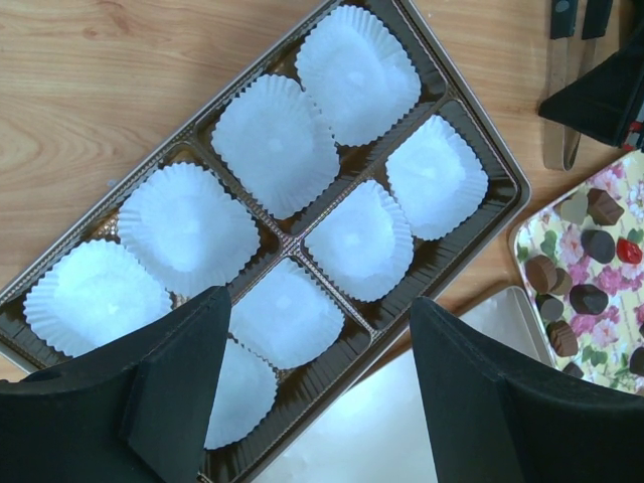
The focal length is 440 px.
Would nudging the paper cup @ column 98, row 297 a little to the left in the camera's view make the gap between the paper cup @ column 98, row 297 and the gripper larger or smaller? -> Larger
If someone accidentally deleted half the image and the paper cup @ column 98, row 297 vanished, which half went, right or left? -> Left
